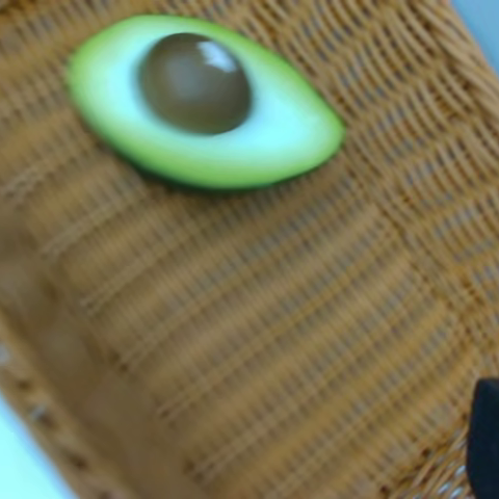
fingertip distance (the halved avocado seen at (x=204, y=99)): 10.7 cm
